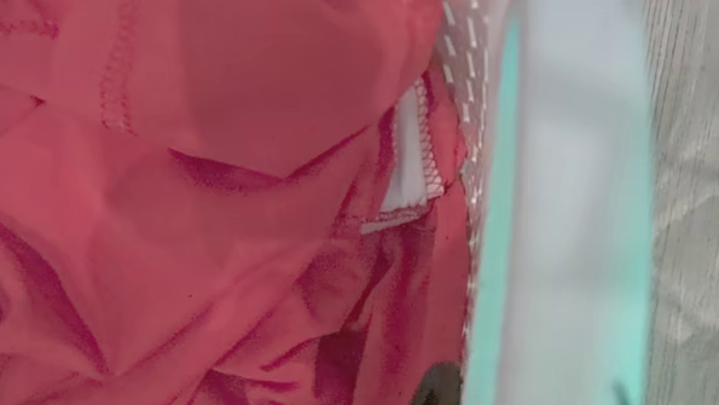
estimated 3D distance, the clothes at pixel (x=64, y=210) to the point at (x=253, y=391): 7 cm
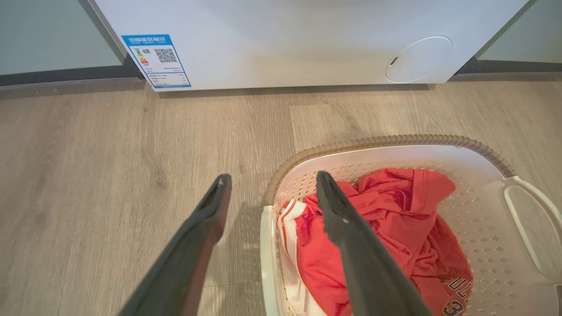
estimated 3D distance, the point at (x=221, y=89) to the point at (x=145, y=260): 31 cm
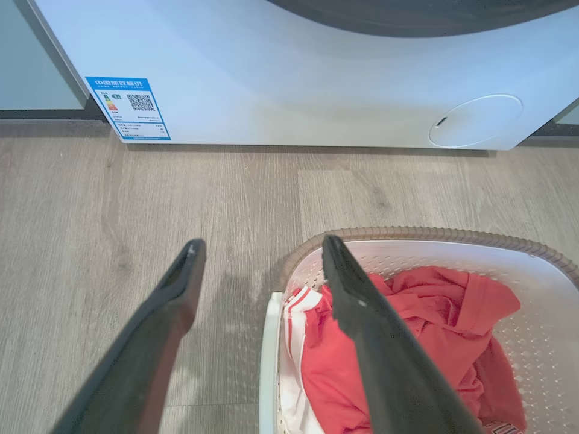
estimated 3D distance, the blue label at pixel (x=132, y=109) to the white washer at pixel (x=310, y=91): 21 cm
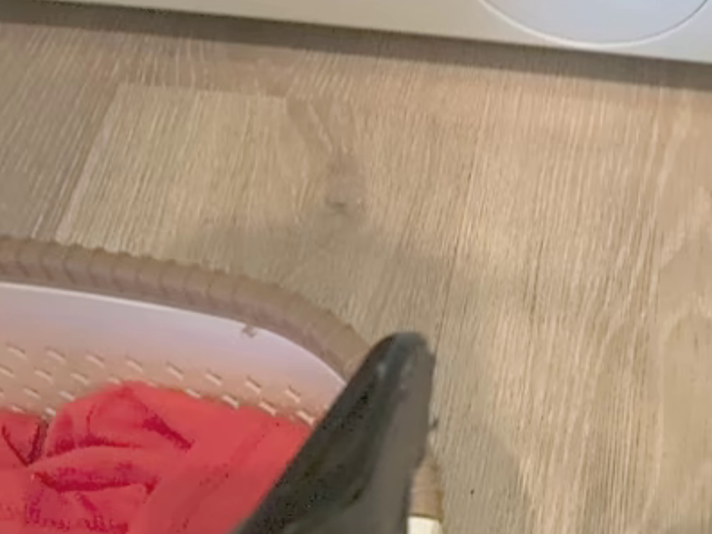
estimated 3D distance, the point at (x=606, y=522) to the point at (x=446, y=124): 20 cm
